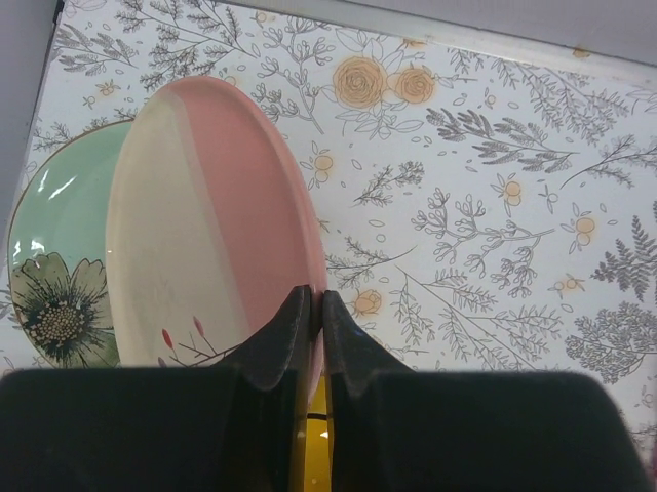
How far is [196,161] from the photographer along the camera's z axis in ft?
0.610

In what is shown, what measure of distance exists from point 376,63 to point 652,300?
26.3 cm

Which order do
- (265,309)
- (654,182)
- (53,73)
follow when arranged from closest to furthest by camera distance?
(265,309) → (654,182) → (53,73)

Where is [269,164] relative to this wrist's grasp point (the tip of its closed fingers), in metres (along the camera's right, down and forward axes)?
(-0.020, -0.053, 0.018)

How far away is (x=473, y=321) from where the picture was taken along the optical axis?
0.289 metres

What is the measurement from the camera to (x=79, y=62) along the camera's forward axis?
30.7cm

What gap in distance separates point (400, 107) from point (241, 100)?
15.7cm

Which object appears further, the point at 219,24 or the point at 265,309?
the point at 219,24

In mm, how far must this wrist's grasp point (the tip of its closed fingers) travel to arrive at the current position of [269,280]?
30

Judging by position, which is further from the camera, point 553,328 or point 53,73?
point 53,73

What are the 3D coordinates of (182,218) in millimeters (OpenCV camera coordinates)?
(-66, -15, 192)

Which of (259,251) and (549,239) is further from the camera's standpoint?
(549,239)

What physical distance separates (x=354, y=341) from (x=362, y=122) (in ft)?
0.768

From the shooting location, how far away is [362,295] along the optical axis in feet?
0.962

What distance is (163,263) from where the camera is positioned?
20.0 cm

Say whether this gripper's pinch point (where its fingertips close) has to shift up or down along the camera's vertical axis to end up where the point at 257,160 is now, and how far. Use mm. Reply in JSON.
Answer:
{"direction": "up", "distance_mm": 56}

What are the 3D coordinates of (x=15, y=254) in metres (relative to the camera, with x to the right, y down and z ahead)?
(-0.219, 0.004, 0.286)

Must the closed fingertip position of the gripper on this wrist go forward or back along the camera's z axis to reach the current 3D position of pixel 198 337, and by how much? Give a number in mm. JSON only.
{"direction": "forward", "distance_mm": 43}

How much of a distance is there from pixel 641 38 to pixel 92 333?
1.457 feet

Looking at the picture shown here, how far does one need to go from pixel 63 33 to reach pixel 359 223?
0.896 ft

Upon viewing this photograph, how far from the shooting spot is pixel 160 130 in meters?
0.195

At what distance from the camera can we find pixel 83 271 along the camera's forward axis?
29.4 cm

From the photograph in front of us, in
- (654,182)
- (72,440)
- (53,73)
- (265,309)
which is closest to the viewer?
(72,440)

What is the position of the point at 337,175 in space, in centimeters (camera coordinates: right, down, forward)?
(1.2, -5.4, 29.6)

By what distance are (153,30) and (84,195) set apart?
0.448 ft

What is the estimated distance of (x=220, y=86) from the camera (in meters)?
0.181

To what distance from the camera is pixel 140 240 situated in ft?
0.680
